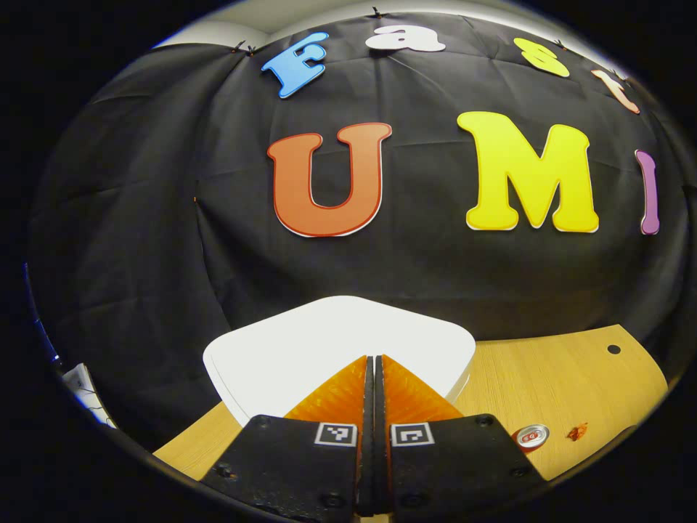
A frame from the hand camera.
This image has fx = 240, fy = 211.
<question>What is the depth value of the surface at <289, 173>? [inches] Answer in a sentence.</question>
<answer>The camera is separated from the surface at <289, 173> by 19.1 inches.</answer>
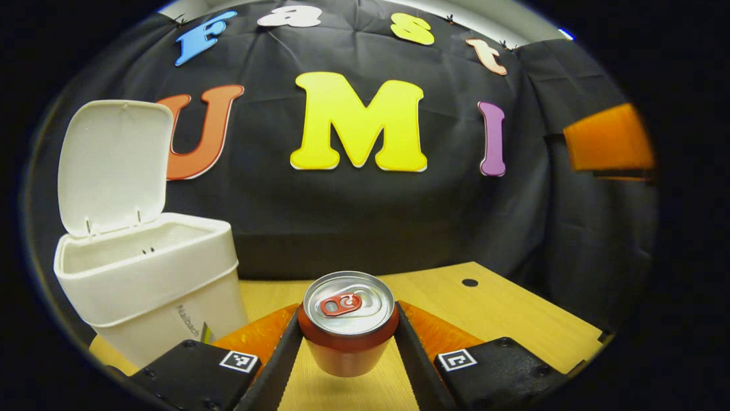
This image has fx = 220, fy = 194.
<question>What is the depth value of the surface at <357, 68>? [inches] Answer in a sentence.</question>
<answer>The camera is separated from the surface at <357, 68> by 18.3 inches.</answer>
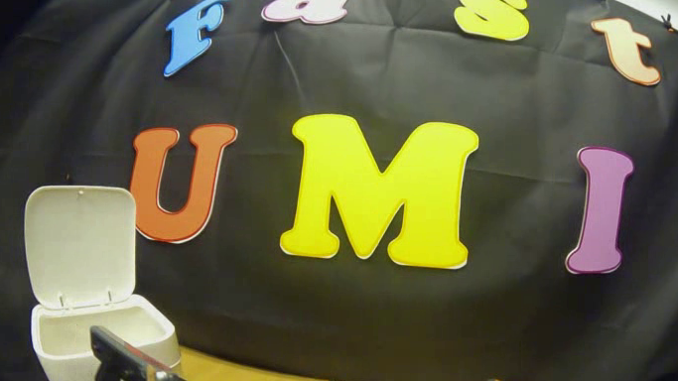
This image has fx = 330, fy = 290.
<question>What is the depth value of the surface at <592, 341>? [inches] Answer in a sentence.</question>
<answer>The camera is separated from the surface at <592, 341> by 19.7 inches.</answer>
